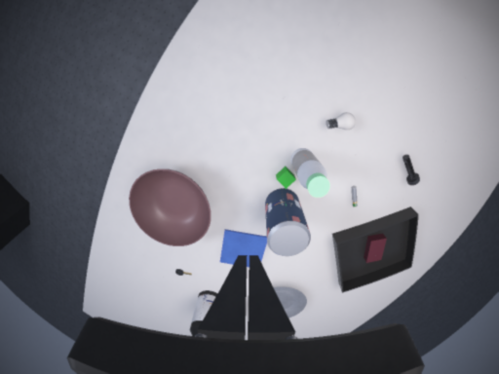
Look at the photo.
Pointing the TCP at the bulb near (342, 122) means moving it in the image up.
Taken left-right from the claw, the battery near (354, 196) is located 8.0 inches to the right.
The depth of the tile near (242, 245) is 18.8 inches.
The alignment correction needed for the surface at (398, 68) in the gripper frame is 10.7 inches to the right and 6.6 inches up.
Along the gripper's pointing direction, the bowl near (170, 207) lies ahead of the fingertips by 11.2 inches.
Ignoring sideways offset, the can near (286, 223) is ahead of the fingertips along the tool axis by 6.4 inches.
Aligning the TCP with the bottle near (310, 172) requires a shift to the right.
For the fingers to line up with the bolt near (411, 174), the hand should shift 12.8 inches to the right.
